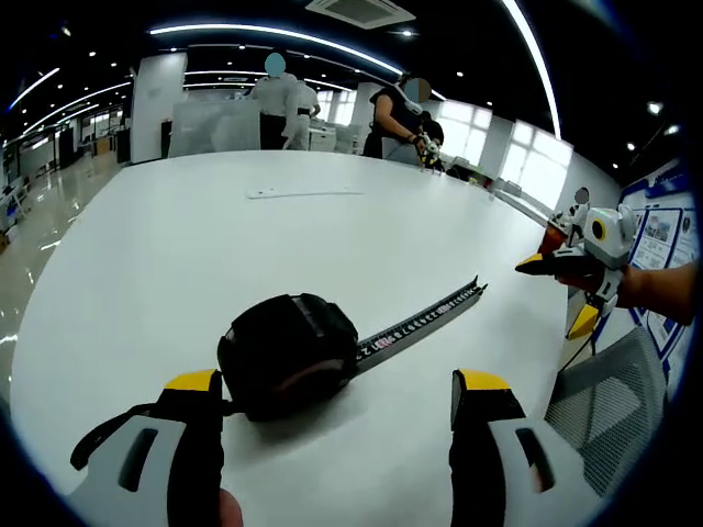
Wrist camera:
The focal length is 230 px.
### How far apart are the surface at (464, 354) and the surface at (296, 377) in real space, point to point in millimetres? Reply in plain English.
Straight-line distance, the surface at (464, 354) to the surface at (296, 377): 196 millimeters.

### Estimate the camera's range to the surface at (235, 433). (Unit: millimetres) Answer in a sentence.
Judging by eye, the surface at (235, 433) is 117 millimeters from the camera.

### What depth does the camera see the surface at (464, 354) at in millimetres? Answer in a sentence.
The distance from the camera to the surface at (464, 354) is 220 millimeters.

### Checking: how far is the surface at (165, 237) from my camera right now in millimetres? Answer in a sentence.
The z-distance from the camera to the surface at (165, 237) is 272 millimeters.

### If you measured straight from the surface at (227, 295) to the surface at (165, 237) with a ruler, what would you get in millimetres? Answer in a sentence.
The actual distance between the surface at (227, 295) and the surface at (165, 237) is close to 176 millimeters.

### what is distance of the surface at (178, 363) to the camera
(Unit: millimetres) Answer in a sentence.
From the viewpoint of this photo, the surface at (178, 363) is 144 millimeters away.

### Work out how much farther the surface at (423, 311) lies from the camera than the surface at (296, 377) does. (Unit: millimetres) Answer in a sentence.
The surface at (423, 311) is farther from the camera than the surface at (296, 377) by 148 millimeters.

